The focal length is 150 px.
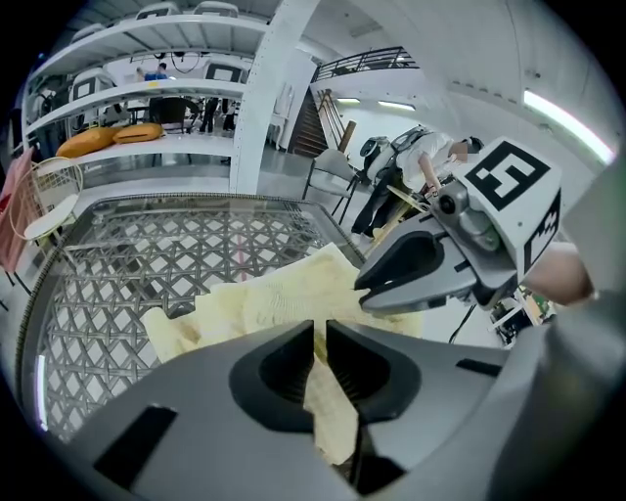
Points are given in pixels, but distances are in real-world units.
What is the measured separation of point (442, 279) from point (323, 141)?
5.049 metres

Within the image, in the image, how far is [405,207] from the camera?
116.7 cm

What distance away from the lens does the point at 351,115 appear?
12.333 ft

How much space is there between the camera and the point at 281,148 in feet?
10.120

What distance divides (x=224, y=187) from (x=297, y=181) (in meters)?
0.953

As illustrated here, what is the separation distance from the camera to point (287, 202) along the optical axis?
0.387 m

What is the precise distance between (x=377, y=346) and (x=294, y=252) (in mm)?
219

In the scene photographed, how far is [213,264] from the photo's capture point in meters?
0.189

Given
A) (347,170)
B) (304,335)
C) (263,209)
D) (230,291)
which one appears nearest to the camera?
(304,335)

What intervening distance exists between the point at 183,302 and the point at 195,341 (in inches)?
2.20

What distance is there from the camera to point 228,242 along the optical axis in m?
0.229

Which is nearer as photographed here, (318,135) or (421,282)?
(421,282)

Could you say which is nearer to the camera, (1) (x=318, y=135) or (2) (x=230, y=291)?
(2) (x=230, y=291)

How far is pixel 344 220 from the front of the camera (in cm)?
201.1

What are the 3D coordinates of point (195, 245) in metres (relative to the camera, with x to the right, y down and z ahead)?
(-0.193, -0.007, 0.198)

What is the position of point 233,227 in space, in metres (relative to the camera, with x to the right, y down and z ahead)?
(-0.156, -0.042, 0.256)

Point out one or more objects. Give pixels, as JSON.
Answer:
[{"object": "yellow cloth", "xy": [279, 297]}]

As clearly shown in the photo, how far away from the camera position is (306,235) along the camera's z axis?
0.319 metres
